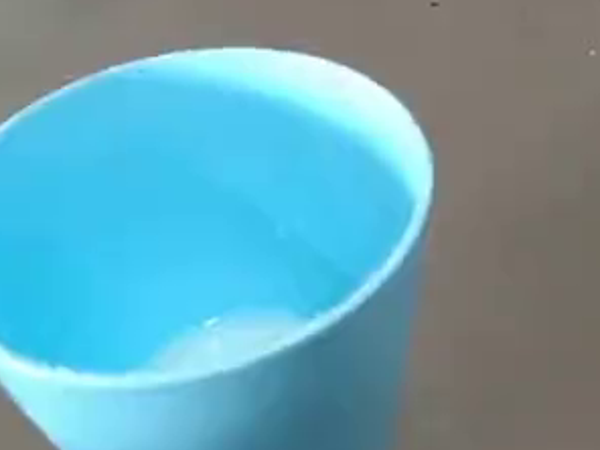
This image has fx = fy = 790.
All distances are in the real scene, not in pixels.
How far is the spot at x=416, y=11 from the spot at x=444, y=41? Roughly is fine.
3 cm
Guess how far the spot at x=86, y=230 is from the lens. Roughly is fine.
15 cm
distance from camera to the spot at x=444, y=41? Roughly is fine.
30 cm
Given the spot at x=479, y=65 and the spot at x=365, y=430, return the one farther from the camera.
The spot at x=479, y=65
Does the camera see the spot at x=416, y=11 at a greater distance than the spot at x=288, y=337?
Yes
